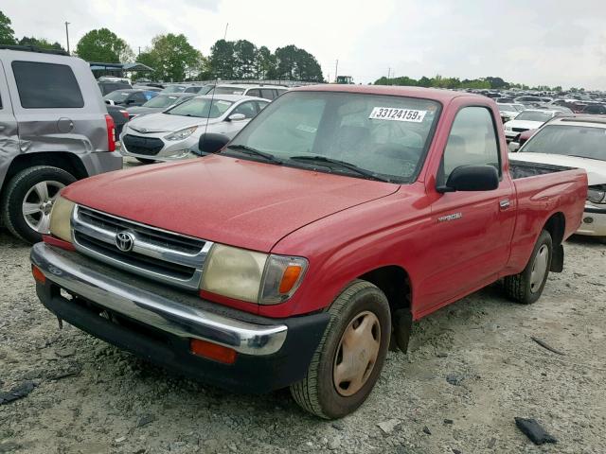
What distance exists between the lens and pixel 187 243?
2648 mm

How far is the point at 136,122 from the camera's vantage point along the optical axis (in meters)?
10.9

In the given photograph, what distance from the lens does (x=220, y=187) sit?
3.17 m

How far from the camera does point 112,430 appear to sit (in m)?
2.85

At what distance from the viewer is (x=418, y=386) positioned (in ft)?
11.6

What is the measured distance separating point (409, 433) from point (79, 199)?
2.15m

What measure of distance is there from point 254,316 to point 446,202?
153 centimetres

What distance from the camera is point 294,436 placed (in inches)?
114

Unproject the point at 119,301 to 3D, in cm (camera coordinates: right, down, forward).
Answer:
(-84, 34, 268)

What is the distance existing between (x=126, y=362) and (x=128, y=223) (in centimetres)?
108

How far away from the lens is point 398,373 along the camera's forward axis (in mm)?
3678

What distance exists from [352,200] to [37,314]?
2.53m

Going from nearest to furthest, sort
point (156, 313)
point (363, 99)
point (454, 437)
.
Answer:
point (156, 313)
point (454, 437)
point (363, 99)

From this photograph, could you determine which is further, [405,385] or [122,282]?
[405,385]

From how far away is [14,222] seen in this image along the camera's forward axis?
5.64 meters

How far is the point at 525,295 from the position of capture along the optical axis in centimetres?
504

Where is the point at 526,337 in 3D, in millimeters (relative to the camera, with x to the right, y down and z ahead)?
(1709, 842, 4449)

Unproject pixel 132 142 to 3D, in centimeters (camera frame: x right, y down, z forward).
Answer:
(-310, -154, 1056)

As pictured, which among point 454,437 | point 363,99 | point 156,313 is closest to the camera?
point 156,313

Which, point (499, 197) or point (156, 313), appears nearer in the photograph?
point (156, 313)

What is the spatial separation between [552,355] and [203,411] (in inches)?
99.6

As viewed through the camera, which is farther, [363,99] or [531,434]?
[363,99]

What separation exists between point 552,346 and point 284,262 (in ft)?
8.95
